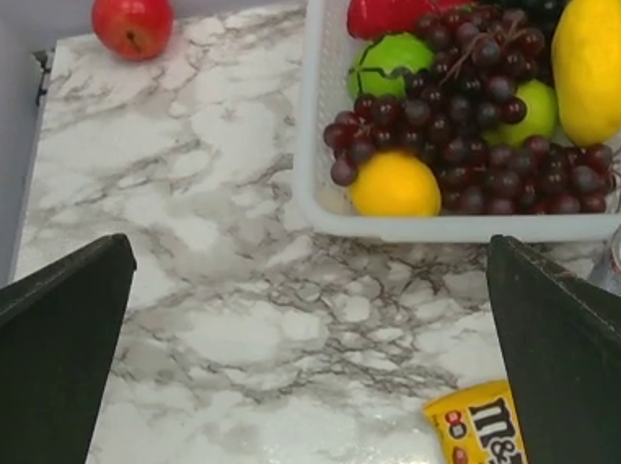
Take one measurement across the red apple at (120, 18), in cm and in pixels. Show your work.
Real size ≈ 7.8 cm
Endpoints: (92, 18), (173, 18)
Size in the image = 173 - 92 = 81 px
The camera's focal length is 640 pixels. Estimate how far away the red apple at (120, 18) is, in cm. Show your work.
Depth = focal length · real size / size in the image = 640 · 7.8 / 81 = 61.6 cm
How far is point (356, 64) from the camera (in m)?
0.522
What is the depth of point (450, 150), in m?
0.472
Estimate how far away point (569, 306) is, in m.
0.100
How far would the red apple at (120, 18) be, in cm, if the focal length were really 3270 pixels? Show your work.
Depth = focal length · real size / size in the image = 3270 · 7.8 / 81 = 314.9 cm
